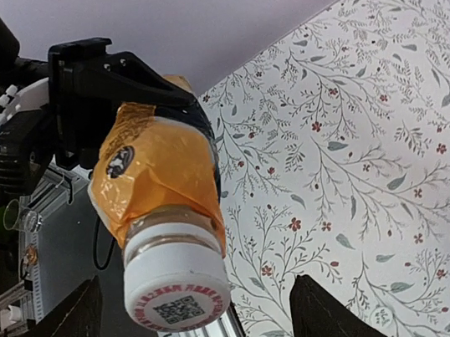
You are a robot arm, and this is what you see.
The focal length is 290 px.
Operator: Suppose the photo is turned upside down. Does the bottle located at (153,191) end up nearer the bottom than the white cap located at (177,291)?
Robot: yes
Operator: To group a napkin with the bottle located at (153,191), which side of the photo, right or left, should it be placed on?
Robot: left
